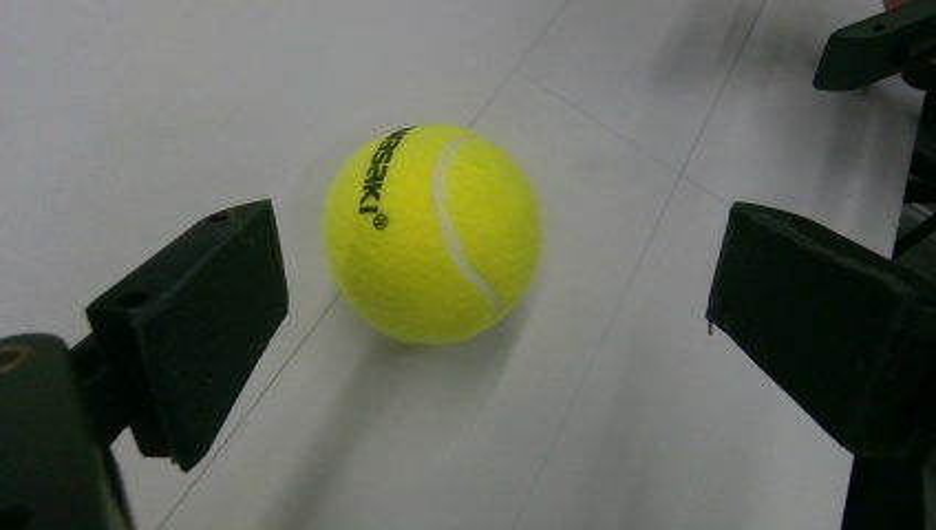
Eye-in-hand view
Edge to edge, the tennis ball seen at column 433, row 232 spans 6 centimeters.
